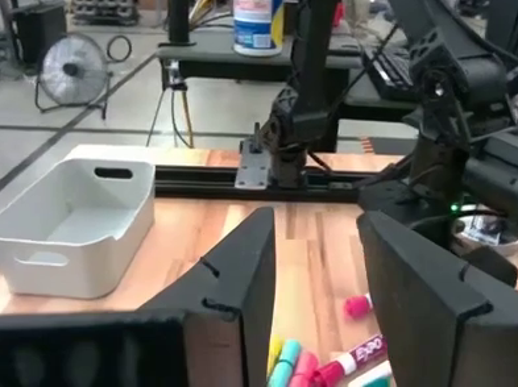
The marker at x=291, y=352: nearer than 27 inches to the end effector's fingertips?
Yes
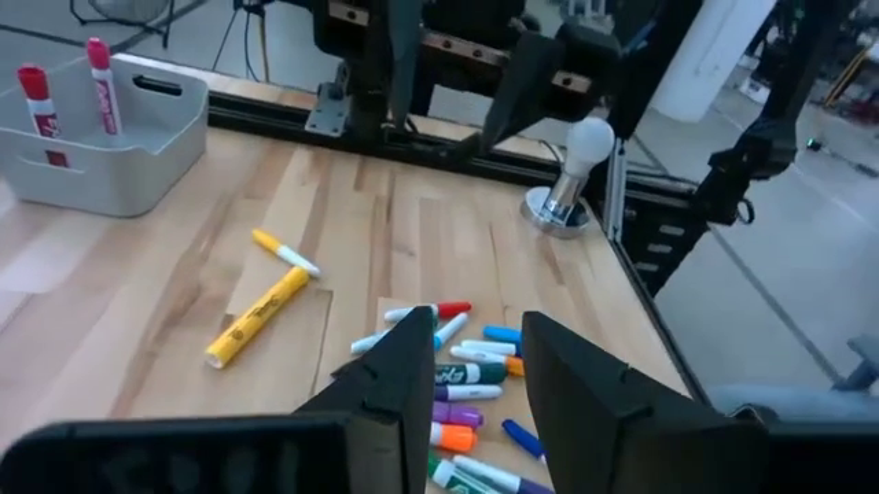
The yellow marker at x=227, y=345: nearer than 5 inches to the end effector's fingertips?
No
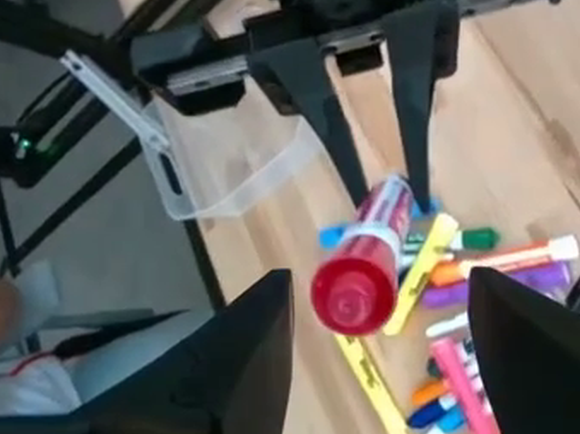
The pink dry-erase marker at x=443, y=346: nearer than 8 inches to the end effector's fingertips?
No
